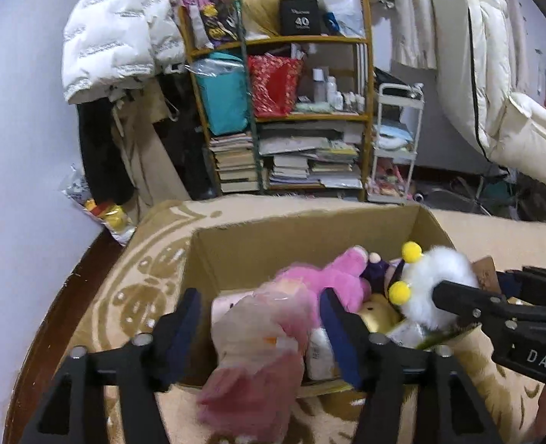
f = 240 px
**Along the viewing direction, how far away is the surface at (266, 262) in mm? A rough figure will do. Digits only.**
254

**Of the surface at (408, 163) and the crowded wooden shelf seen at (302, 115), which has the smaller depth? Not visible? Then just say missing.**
crowded wooden shelf seen at (302, 115)

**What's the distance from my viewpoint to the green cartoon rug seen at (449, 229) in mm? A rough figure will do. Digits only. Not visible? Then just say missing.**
missing

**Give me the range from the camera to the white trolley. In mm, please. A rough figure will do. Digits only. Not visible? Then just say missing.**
854

